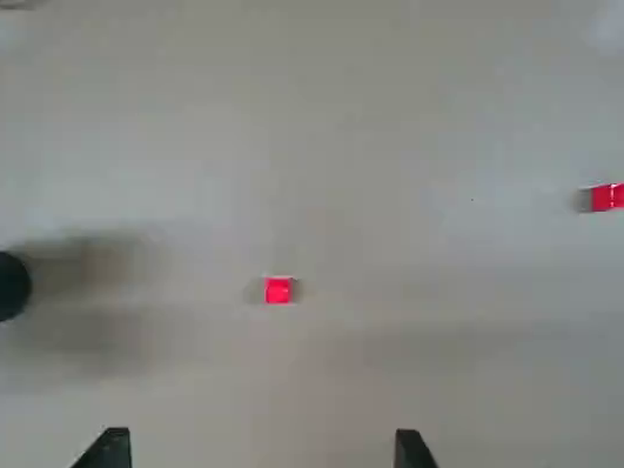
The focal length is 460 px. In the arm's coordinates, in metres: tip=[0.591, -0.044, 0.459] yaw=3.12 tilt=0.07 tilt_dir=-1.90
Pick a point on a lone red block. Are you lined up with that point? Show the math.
Lone red block: at (280, 291)
Going straight down, the gripper lands at: (282, 307)
Error right in the picture ~ -0.002 m
Error up in the picture ~ 0.024 m
Picture right, in the arm's axes = (cos(yaw), sin(yaw)) = (cos(3.12), sin(3.12)) = (-1.000, 0.022)
Picture up, in the arm's axes = (-sin(yaw), cos(yaw)) = (-0.022, -1.000)
Move = error right * picture right + error up * picture up = -0.002 * (-1.000, 0.022) + 0.024 * (-0.022, -1.000) = (0.001, -0.024) m
New position = tip + move = (0.591, -0.044) + (0.001, -0.024) = (0.592, -0.068) m
Length of the move = sqrt(0.001**2 + (-0.024)**2) = 0.024 m
Lined up (within 0.02 m)? 0.024 >= 0.02, so no
